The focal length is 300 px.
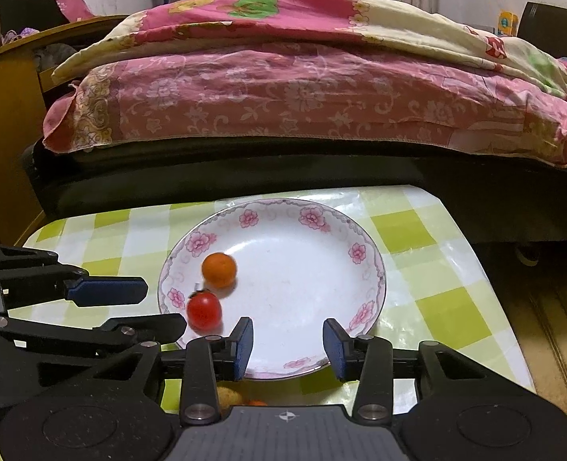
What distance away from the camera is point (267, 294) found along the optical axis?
24.4cm

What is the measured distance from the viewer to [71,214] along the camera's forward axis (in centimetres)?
36.2

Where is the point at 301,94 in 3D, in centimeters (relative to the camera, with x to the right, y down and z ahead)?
(1.8, -14.8, 29.8)

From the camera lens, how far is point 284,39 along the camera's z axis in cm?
29.8

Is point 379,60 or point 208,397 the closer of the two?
point 208,397

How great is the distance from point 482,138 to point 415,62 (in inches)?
5.08

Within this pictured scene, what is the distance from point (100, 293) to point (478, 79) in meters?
0.452

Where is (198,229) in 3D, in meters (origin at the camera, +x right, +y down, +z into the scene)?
(-0.081, -0.002, 0.272)

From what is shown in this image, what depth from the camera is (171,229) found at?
1.040 feet

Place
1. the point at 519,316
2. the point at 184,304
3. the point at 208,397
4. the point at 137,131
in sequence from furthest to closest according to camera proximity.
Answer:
the point at 519,316 > the point at 137,131 > the point at 184,304 > the point at 208,397

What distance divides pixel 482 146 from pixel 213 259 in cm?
35.4

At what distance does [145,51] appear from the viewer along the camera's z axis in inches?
11.98

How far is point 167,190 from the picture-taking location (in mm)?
352

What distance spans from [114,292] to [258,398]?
0.120 meters

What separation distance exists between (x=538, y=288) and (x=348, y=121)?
0.671m

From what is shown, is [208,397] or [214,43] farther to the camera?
[214,43]

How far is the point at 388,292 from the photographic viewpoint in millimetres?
242

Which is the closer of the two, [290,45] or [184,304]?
[184,304]

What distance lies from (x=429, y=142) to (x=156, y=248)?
1.109 ft

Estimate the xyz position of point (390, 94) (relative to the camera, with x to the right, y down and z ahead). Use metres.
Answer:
(0.119, -0.156, 0.294)

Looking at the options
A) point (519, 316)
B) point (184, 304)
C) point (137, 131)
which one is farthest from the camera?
point (519, 316)

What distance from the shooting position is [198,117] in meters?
0.308

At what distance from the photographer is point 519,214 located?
14.68 inches
